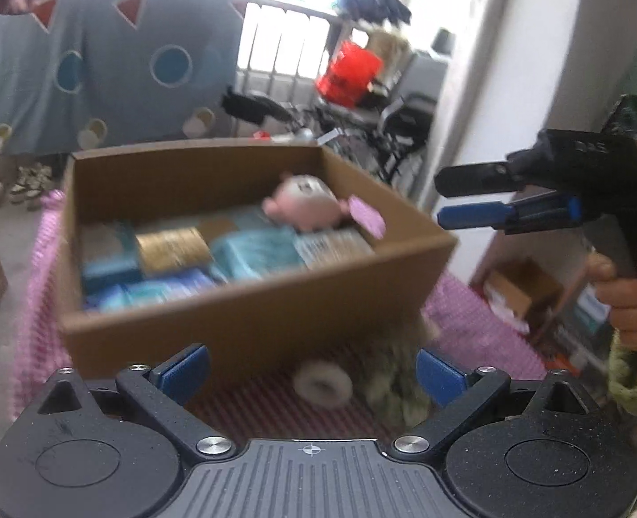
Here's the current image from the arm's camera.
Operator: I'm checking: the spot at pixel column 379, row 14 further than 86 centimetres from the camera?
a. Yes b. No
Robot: a
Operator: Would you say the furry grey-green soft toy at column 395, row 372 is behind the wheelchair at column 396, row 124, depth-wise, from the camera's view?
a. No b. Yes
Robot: a
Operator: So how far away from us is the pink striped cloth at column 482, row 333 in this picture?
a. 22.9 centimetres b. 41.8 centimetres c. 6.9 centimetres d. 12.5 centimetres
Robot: b
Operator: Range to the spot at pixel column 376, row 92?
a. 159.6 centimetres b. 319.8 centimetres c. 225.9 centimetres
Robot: a
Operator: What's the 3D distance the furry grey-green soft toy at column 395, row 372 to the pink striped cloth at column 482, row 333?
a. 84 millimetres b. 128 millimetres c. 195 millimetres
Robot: c
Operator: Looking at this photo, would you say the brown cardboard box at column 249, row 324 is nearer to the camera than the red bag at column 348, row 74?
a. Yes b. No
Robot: a
